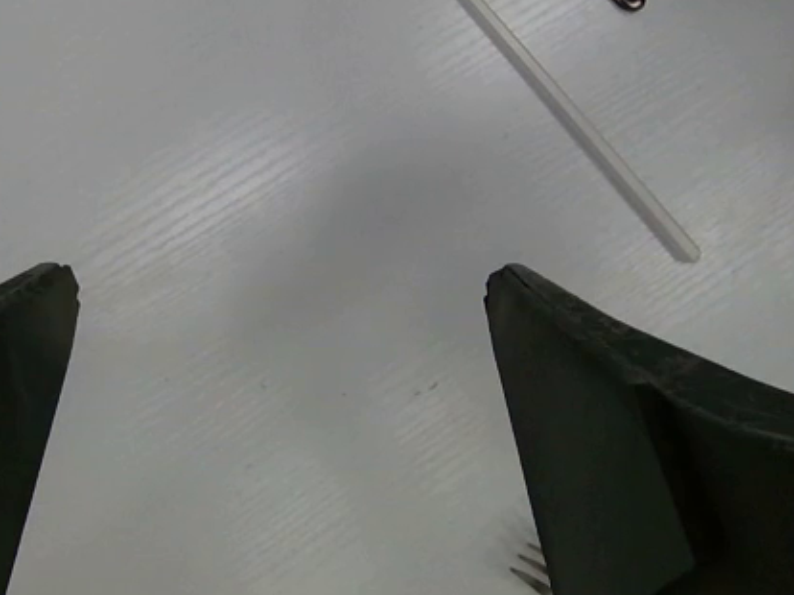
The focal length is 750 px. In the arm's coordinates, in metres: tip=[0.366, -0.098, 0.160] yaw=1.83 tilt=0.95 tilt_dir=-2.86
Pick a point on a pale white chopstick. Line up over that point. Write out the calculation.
Pale white chopstick: pixel (566, 112)
Spot straight below the gripper: (310, 252)
Gap right in the picture ≈ 0.101 m
Gap up in the picture ≈ 0.054 m
Picture right, in the arm's axes = (cos(yaw), sin(yaw)) = (cos(1.83), sin(1.83)) = (-0.256, 0.967)
Picture up, in the arm's axes = (-sin(yaw), cos(yaw)) = (-0.967, -0.256)
Move = gap right * picture right + gap up * picture up = 0.101 * (-0.256, 0.967) + 0.054 * (-0.967, -0.256) = (-0.078, 0.084) m
New position = tip + move = (0.366, -0.098) + (-0.078, 0.084) = (0.288, -0.014) m
Length of the move = sqrt((-0.078)^2 + 0.084^2) = 0.115 m
Lined up before moving (within 0.02 m)? 0.115 >= 0.02, so no
